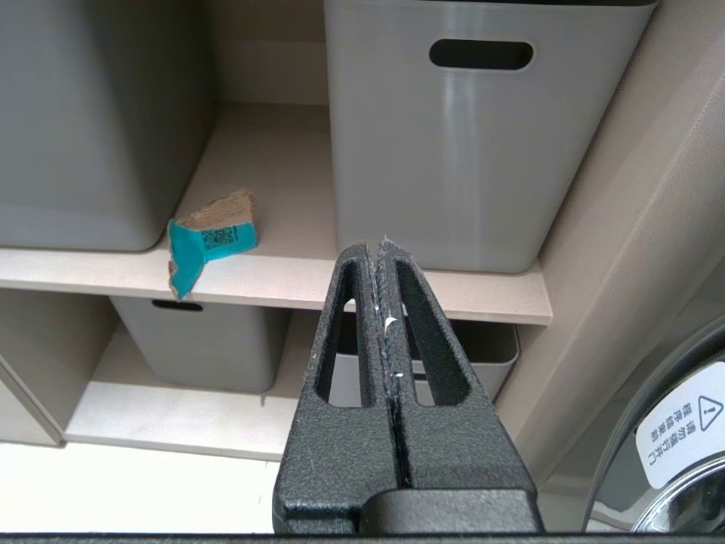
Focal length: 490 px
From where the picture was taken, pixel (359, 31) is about 37.7 cm away.
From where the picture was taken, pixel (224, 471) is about 82.9 cm away.
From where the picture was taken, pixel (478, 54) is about 39.6 cm away.
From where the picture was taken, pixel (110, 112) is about 45.5 cm away.
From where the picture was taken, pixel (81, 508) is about 77.9 cm away.
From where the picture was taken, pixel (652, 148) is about 37.8 cm away.
